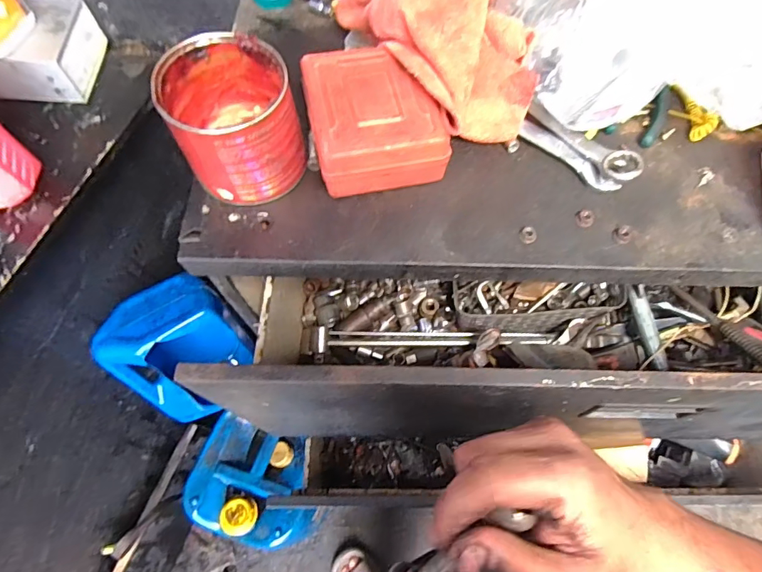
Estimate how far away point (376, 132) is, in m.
0.395
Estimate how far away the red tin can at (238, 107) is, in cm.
39.1
